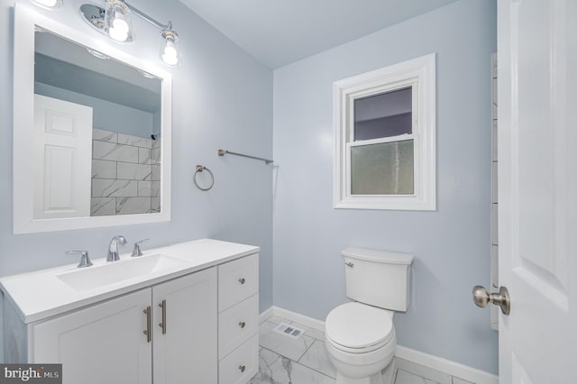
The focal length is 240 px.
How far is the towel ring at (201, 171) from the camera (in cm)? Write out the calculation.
Edges: (203, 165), (203, 191)
True size ≈ 18.5 cm
Size in pixels = 191 − 165 = 26 px
Depth = focal length × true size / size in pixels = 240 × 18.5 / 26 = 170.8 cm
